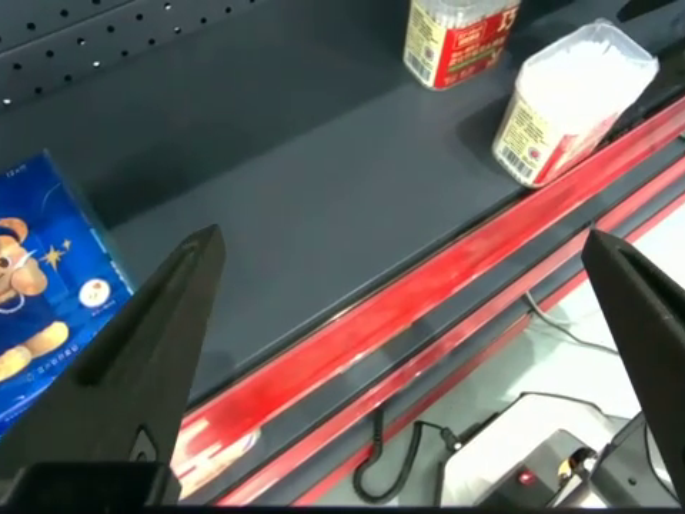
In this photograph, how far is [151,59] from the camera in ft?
1.390

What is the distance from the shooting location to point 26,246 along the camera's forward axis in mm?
283

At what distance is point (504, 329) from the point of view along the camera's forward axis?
1.222m

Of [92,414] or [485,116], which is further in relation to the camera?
[485,116]

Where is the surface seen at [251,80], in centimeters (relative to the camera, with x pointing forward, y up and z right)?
(41.0, 15.2, -7.8)

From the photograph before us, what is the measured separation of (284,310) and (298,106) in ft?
0.594

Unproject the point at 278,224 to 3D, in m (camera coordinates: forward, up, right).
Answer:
(0.348, 0.023, -0.047)

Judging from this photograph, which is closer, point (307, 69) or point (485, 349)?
point (307, 69)

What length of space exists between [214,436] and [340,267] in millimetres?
135

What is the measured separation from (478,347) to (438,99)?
929mm

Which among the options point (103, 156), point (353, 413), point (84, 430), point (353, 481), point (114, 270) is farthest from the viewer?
point (353, 481)

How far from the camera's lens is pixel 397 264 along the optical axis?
0.332 m

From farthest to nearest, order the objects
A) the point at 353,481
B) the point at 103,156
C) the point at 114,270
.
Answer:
the point at 353,481 > the point at 103,156 > the point at 114,270

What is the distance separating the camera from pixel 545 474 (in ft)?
3.154

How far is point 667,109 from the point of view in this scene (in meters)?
0.388

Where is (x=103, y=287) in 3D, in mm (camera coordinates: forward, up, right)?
(269, -18, -135)

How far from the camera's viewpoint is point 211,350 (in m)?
0.307

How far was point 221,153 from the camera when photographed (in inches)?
14.86

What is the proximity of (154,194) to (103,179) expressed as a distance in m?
0.045

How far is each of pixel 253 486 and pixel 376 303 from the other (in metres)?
0.484

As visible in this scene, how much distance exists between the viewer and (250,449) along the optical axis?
67.1 centimetres

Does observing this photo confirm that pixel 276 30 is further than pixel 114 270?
Yes

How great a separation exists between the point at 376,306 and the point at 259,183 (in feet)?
0.439
